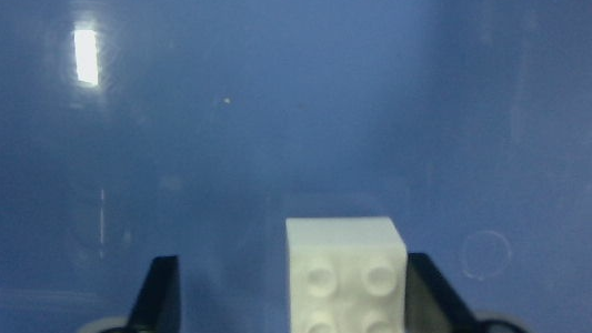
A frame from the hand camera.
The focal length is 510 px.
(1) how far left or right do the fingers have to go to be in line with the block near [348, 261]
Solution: right by 1.5 centimeters
